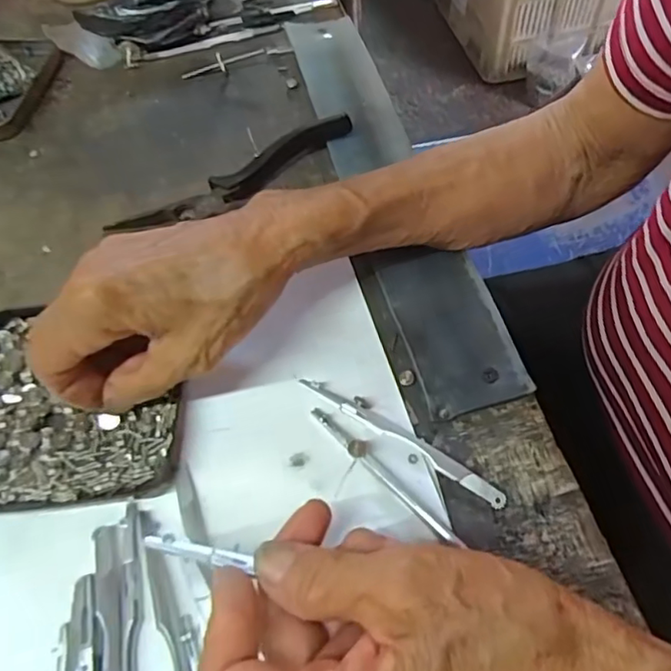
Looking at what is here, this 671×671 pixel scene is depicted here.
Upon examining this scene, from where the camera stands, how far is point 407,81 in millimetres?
1535

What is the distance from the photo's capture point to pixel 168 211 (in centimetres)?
33.9

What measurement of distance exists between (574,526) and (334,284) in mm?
158

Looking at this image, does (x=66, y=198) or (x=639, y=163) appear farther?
(x=66, y=198)

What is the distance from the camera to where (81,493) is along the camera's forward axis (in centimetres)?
26.4

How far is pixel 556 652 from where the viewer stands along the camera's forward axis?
0.539 feet

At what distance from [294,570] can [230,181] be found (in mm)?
220

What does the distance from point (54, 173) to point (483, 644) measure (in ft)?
1.171

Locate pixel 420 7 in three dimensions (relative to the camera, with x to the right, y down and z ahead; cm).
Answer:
(23.5, -90.4, 149.0)

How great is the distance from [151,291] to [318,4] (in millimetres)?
350

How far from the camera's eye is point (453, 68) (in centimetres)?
153.2

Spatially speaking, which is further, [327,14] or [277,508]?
[327,14]

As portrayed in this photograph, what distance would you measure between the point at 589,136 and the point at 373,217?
12.9 cm

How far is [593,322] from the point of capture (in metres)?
0.295

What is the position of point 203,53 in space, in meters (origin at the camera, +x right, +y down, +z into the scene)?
(-0.100, -0.217, 0.436)

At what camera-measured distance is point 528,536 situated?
24.1 cm

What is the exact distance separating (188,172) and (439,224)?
0.169 m

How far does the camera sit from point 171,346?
0.237m

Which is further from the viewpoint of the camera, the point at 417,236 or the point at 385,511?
the point at 417,236

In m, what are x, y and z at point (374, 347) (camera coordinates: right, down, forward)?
(0.020, 0.005, 0.288)

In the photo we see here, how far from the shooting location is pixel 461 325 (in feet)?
0.928

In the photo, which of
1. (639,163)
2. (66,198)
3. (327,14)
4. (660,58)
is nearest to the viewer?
(660,58)

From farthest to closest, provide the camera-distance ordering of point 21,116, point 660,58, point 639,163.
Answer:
point 21,116
point 639,163
point 660,58
